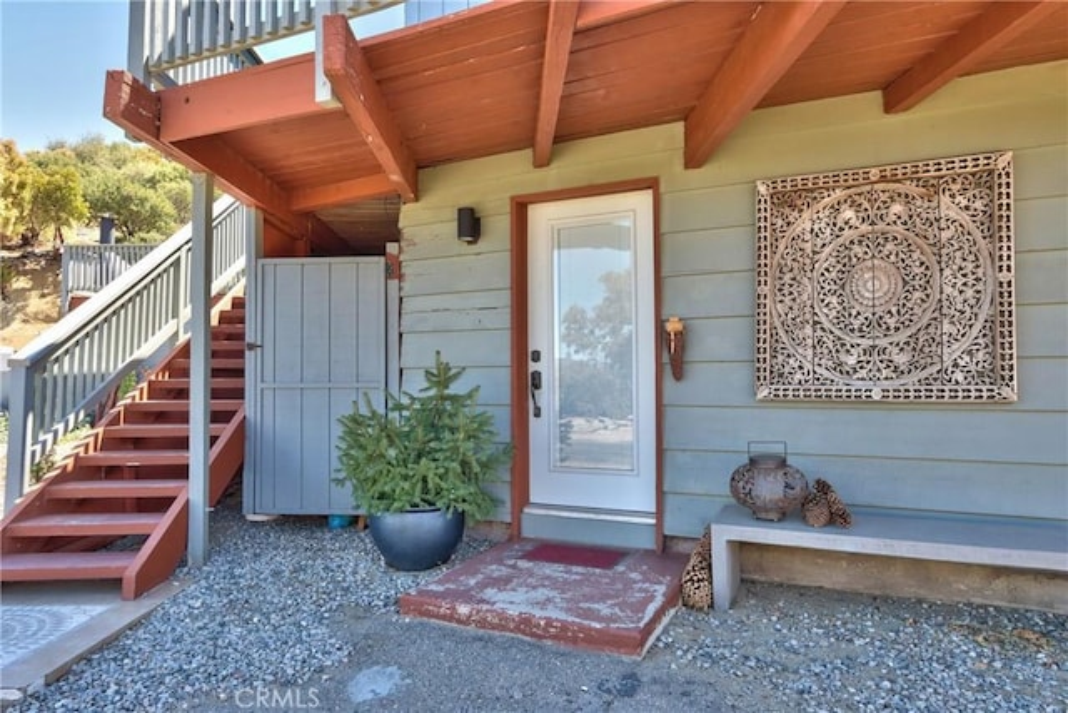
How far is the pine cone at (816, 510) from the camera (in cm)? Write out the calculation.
Edge pixels: (815, 492), (815, 527)
Actual size ≈ 14.4 cm
Size in the image = 527 - 492 = 35 px
Focal length ≈ 590 px
Distance = focal length * actual size / size in the image = 590 * 14.4 / 35 = 242.7 cm
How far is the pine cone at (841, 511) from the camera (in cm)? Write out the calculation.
Edge pixels: (836, 490), (842, 528)
Actual size ≈ 15.3 cm
Size in the image = sqrt((842 - 836)^2 + (528 - 490)^2) = 38 px
Distance = focal length * actual size / size in the image = 590 * 15.3 / 38 = 237.6 cm
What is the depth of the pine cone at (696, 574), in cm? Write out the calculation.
Edge pixels: (706, 527), (706, 611)
Actual size ≈ 35.1 cm
Size in the image = 611 - 527 = 84 px
Distance = focal length * actual size / size in the image = 590 * 35.1 / 84 = 246.5 cm
